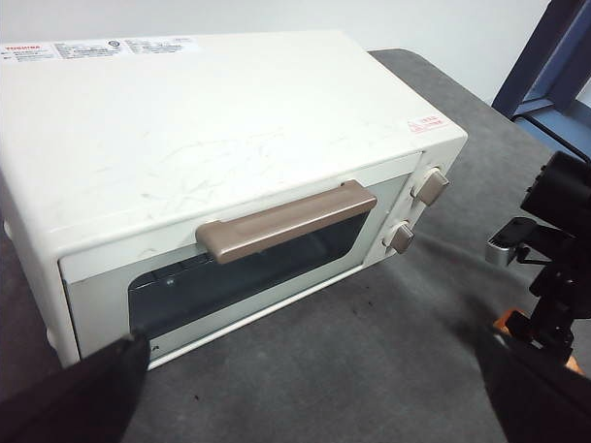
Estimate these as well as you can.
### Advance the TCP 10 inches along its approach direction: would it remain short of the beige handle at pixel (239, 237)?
No.

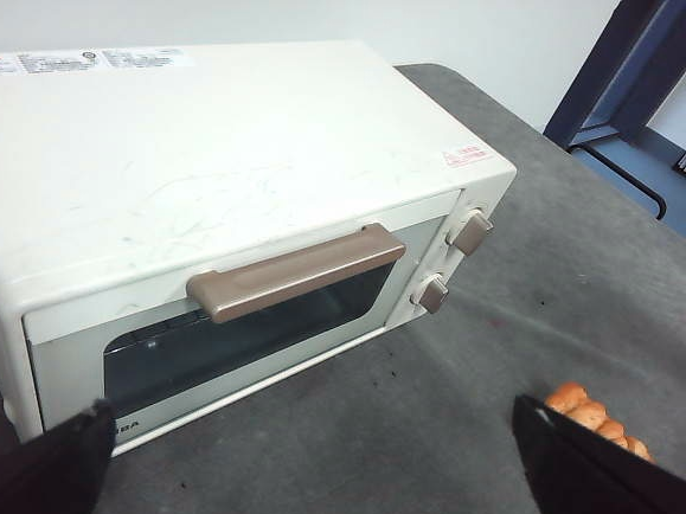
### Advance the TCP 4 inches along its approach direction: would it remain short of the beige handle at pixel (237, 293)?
Yes.

